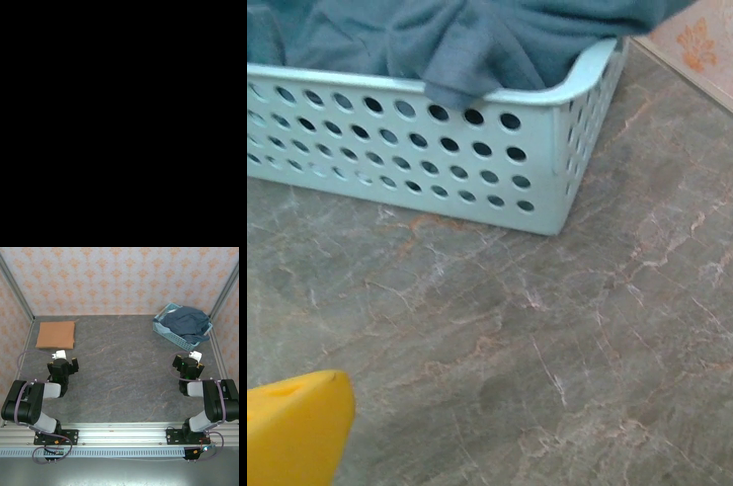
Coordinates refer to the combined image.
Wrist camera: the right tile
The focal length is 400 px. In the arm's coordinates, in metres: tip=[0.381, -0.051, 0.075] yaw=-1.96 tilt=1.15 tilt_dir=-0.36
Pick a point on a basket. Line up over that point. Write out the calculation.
Basket: at (525, 98)
Going straight down, the gripper lands at: (564, 449)
Offset right in the picture: about -0.006 m
Offset up in the picture: about 0.087 m
Picture right, in the arm's axes = (cos(yaw), sin(yaw)) = (cos(-1.96), sin(-1.96)) = (-0.379, -0.925)
Picture up, in the arm's axes = (-sin(yaw), cos(yaw)) = (0.925, -0.379)
Move = offset right * picture right + offset up * picture up = -0.006 * (-0.379, -0.925) + 0.087 * (0.925, -0.379) = (0.083, -0.027) m
Target = tip + move = (0.381, -0.051) + (0.083, -0.027) = (0.464, -0.078) m
Distance to move = sqrt(0.083^2 + (-0.027)^2) = 0.087 m
Already lined up (within 0.02 m)? 0.087 >= 0.02, so no
